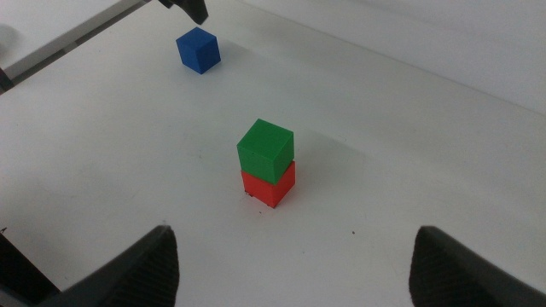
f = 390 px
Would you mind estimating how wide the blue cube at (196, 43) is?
7.2 cm.
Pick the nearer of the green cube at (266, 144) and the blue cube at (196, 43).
The green cube.
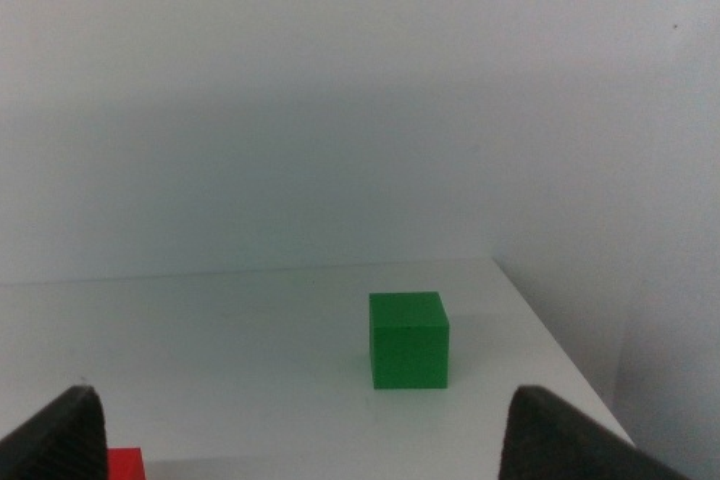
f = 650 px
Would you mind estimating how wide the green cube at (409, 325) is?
5.1 cm.
